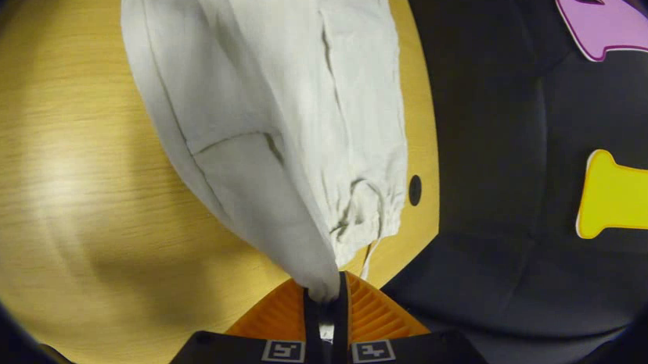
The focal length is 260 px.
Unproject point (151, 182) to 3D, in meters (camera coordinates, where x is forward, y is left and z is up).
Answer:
(0.134, 0.111, -0.003)

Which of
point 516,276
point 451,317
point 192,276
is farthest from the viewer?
point 451,317

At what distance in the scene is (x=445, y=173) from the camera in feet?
1.64

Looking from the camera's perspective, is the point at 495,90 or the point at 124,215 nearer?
the point at 124,215

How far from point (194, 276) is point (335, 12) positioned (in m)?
0.34

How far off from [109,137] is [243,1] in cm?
16.5

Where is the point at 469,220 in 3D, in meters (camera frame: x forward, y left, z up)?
(0.455, -0.301, -0.097)

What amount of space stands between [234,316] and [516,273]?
1.571ft

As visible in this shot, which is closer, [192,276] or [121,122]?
[121,122]

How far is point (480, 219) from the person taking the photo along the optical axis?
431 millimetres

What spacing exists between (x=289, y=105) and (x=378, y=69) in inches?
7.37

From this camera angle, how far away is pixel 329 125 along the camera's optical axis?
0.814 ft

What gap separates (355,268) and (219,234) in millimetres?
200

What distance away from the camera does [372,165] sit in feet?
1.01

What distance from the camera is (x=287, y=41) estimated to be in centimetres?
19.5

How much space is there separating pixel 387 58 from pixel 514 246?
442mm

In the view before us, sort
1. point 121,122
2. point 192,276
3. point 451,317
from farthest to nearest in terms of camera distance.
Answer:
point 451,317 → point 192,276 → point 121,122

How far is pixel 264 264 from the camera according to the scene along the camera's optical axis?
0.20m

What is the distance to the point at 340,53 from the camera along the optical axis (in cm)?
25.3

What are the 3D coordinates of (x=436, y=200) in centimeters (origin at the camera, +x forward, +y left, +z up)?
(52.2, -25.1, -5.0)

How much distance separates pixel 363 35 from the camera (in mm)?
285

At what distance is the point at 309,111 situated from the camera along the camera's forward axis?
0.23m
